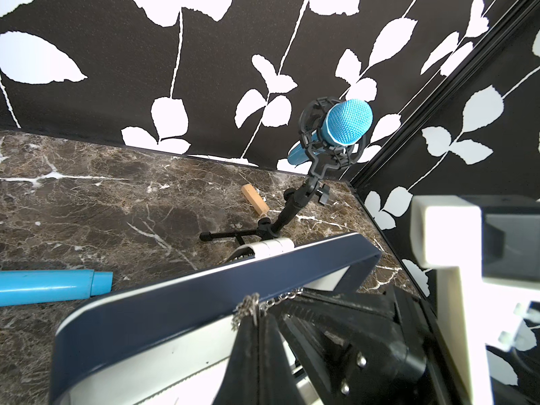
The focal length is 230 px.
Operator: the depth at the stand-mounted microphone at pixel 347,122?
(1) 10 inches (2) 48 inches (3) 5 inches (4) 22 inches
Robot: (1)
Operator: What's the spatial distance between the spot at pixel 331,108 and the wooden block at pixel 255,204?
(1) 10 inches (2) 7 inches (3) 26 inches (4) 16 inches
Robot: (1)
Operator: Okay, the spot at pixel 331,108 versus the wooden block at pixel 255,204: which one's closer to the camera?
(1) the spot at pixel 331,108 (2) the wooden block at pixel 255,204
Robot: (1)
Operator: From the camera, how far is the spot at pixel 56,197?
(1) 6 inches (2) 12 inches
Robot: (2)
Operator: Work out how far the spot at pixel 12,257 is from the camera's viewpoint.
(1) 6 inches (2) 3 inches (3) 10 inches
Robot: (3)
Operator: Report the point-to-point distance between the stand-mounted microphone at pixel 347,122 and the spot at pixel 56,197.
(1) 16 inches (2) 11 inches
Robot: (1)
Operator: Is the spot at pixel 373,130 farther from the camera than the spot at pixel 59,53, or is it the other way around?
(1) the spot at pixel 373,130 (2) the spot at pixel 59,53
Robot: (1)
Operator: distance from camera to the spot at pixel 129,65?
(1) 8 inches (2) 15 inches (3) 51 inches (4) 27 inches
Robot: (2)
